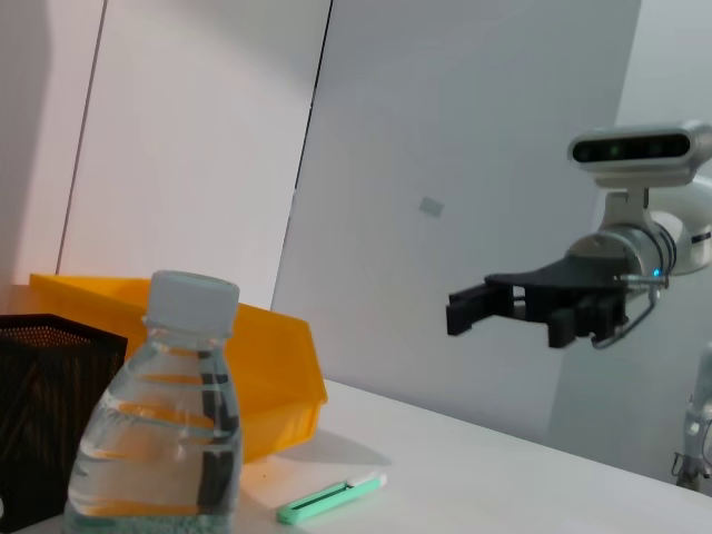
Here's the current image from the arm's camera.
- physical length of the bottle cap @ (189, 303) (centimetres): 3.0
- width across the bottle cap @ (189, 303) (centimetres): 1.9
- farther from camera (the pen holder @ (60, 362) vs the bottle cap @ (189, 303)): pen holder
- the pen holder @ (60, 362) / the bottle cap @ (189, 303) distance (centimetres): 19.3
